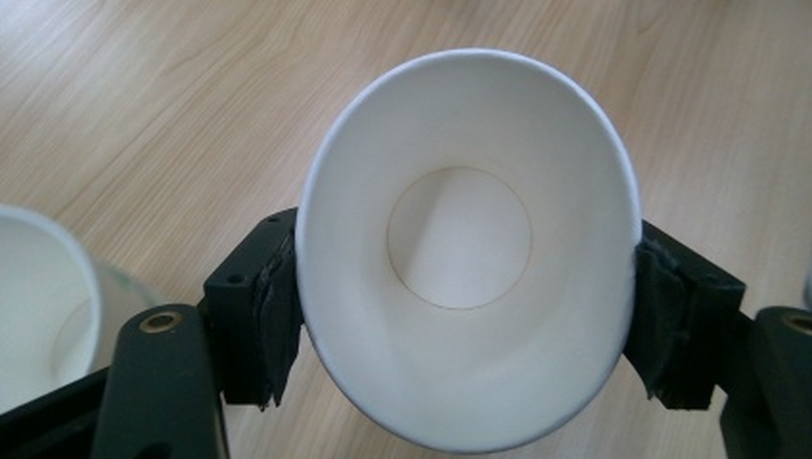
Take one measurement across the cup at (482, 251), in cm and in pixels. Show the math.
Physical span ≈ 6.9 cm
Endpoints: (297, 251), (632, 251)
Apparent span = 632 − 297 = 335 px
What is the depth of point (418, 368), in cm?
9.4
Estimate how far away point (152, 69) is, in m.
0.222
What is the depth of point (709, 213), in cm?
22.2
